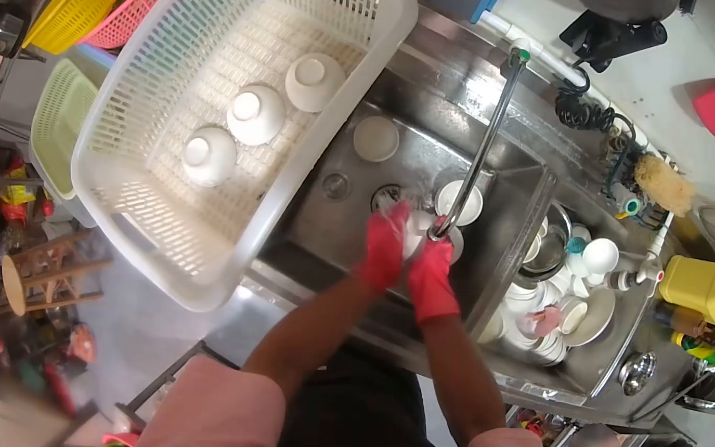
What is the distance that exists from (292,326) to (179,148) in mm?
430

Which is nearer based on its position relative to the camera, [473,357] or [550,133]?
[473,357]

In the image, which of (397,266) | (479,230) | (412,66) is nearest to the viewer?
(397,266)

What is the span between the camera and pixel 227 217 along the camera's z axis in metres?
0.578

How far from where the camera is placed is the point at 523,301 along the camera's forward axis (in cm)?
77.8

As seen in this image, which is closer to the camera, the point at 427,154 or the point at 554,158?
the point at 554,158

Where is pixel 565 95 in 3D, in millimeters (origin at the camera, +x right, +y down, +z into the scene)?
(327, -202, 399)

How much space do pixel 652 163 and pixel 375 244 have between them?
1.747ft

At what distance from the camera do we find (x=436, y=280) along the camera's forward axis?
0.476 meters

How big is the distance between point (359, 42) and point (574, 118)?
40.0cm

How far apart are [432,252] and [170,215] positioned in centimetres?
48.3

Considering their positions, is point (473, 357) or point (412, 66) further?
point (412, 66)

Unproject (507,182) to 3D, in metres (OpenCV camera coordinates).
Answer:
(0.403, -0.109, 0.788)

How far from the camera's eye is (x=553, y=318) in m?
0.759

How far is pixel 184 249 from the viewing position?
48.1cm

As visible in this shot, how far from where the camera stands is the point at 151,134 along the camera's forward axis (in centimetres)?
56.8

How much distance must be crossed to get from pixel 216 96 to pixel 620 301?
1155mm

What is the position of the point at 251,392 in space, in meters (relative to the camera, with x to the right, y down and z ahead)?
(-0.107, 0.166, 0.269)

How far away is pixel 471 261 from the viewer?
0.714 metres

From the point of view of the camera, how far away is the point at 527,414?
1.151 m

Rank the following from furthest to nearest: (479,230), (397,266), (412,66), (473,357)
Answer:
(479,230)
(412,66)
(397,266)
(473,357)

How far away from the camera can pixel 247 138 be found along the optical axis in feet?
1.759

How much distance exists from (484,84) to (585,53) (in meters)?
0.271
